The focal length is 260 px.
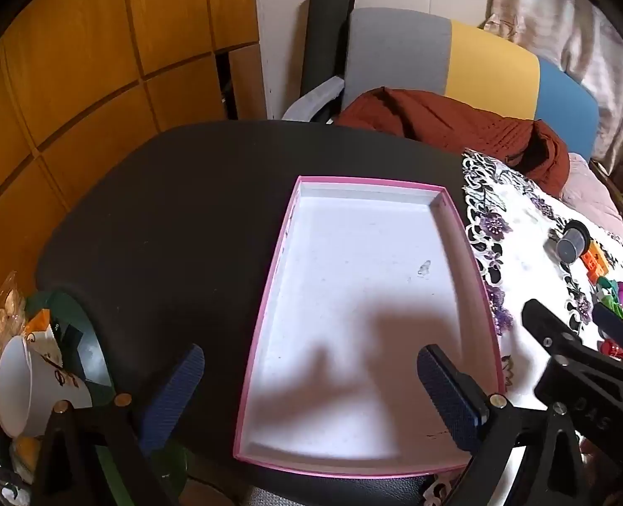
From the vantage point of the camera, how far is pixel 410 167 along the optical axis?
1.223ft

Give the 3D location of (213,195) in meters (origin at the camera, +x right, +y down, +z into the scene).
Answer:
(-0.140, -0.084, 0.343)

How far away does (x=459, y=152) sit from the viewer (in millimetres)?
531

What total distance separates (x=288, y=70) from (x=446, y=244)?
130.9cm

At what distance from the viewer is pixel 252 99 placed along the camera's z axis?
1128 mm

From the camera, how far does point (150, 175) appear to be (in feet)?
1.344

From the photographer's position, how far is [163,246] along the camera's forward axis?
0.284 m

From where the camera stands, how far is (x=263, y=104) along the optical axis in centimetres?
126.4

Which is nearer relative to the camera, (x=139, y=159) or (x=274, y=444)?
(x=274, y=444)

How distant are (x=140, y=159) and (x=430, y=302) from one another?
62.1 centimetres

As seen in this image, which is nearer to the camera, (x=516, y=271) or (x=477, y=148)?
(x=516, y=271)

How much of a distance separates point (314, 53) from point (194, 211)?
966mm

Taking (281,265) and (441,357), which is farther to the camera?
(281,265)

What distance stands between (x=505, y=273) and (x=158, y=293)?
0.395m

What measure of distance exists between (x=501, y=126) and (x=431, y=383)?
88.1 cm

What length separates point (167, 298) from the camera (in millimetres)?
237

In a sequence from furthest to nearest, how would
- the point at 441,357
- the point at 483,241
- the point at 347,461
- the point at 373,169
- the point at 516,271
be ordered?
the point at 373,169
the point at 483,241
the point at 516,271
the point at 347,461
the point at 441,357

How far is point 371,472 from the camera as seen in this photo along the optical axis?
11.5cm

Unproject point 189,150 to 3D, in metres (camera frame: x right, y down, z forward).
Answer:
(-0.247, -0.213, 0.454)

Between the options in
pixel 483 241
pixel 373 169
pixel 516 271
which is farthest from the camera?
pixel 373 169

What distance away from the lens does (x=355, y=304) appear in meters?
0.224

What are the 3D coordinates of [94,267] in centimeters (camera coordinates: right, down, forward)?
(-31.3, 1.5, 27.0)

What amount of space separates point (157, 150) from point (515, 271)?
0.702 m
